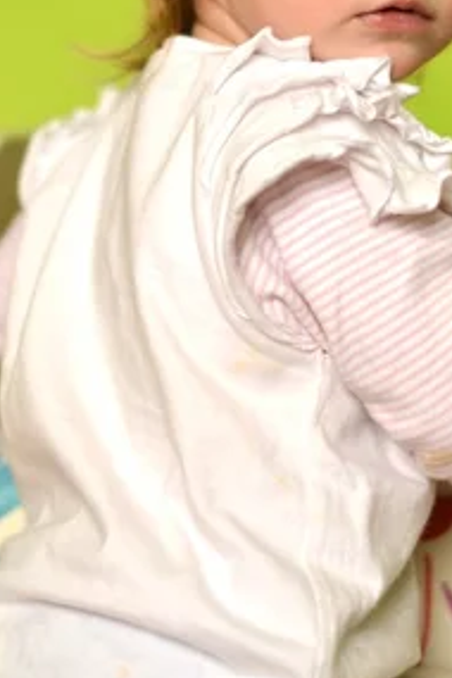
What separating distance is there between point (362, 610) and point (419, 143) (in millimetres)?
210

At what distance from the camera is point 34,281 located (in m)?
0.96

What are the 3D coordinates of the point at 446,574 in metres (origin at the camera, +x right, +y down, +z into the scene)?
(0.12, 0.13, 1.05)

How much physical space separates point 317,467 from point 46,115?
101 cm

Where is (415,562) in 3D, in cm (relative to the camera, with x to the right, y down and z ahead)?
(10, 12, 97)

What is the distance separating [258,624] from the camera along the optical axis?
2.69ft

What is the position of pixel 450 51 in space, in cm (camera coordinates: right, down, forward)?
(21, -26, 170)

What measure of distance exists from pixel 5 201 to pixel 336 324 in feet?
1.38

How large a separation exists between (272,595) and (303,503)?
0.04 m

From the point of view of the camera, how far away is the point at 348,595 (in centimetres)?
83

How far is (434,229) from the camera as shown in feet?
2.72

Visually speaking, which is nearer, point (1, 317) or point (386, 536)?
point (386, 536)

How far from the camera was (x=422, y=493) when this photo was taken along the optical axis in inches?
34.6

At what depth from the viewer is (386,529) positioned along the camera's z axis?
0.86 meters

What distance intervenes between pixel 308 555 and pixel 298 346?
9 centimetres

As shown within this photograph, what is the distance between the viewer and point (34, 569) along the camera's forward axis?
880mm

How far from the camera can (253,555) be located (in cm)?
83

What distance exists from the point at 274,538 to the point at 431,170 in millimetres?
178

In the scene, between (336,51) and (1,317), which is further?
(1,317)

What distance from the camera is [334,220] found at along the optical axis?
2.67 feet
